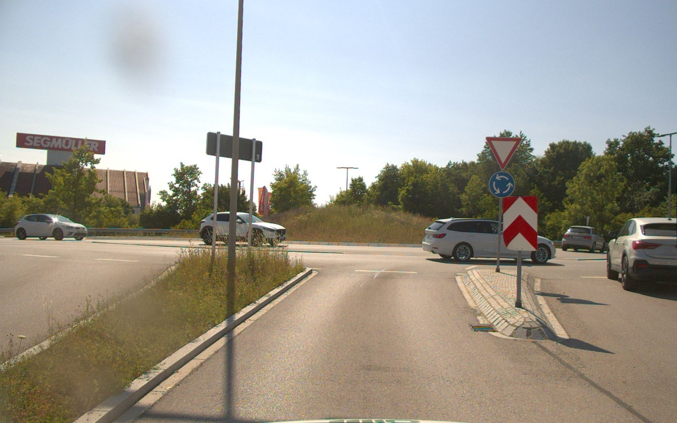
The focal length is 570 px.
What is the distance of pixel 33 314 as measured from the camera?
26.5 feet

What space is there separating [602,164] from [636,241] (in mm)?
46949

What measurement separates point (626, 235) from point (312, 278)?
737 cm

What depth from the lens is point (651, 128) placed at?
72.3 meters

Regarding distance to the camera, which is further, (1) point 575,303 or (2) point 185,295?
(1) point 575,303

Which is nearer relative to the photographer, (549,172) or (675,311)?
(675,311)

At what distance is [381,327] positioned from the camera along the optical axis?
7482 millimetres

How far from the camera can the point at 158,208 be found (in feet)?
228

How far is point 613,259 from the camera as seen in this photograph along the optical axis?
14568 mm

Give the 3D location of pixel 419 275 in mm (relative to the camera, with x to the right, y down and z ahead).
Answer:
(1864, 1579, 14023)

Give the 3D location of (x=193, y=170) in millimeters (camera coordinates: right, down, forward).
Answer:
(-19668, -4717, 74419)

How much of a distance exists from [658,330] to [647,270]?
4.45 m

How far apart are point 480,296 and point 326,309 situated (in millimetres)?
2989

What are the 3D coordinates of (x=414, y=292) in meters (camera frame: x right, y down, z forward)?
(1.36, 1.55, 10.94)

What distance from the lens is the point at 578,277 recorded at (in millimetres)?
14615

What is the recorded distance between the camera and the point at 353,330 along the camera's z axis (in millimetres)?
7340

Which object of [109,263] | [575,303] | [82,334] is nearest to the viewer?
[82,334]

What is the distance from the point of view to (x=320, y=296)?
10132 mm

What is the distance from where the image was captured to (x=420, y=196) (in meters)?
79.3

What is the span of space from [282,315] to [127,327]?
8.54 feet

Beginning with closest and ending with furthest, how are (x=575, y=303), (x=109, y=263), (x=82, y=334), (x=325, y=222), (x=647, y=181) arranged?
(x=82, y=334) → (x=575, y=303) → (x=109, y=263) → (x=325, y=222) → (x=647, y=181)

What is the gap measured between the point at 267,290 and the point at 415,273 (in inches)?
222

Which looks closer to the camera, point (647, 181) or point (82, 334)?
point (82, 334)
